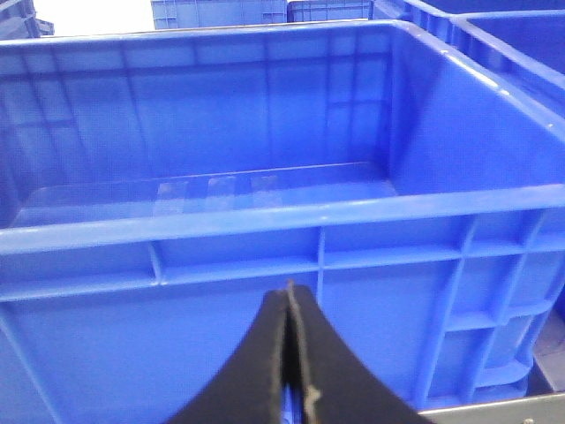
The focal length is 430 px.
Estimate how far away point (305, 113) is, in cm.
47.9
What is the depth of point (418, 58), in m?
0.39
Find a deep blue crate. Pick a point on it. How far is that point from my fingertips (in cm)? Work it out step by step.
Where the fingertips would meet: at (291, 321), depth ~ 11.7 cm
Deep blue crate: at (187, 17), depth ~ 140.8 cm
Forward = object depth - fingertip depth = 140.8 - 11.7 = 129.1 cm
Right of the fingertips ~ -30.0 cm
Down from the fingertips ~ -62.6 cm
Total distance = sqrt(forward**2 + right**2 + down**2) = sqrt(129.1**2 + (-30.0)**2 + (-62.6)**2) = 146.6 cm
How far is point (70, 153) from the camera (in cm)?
47.5
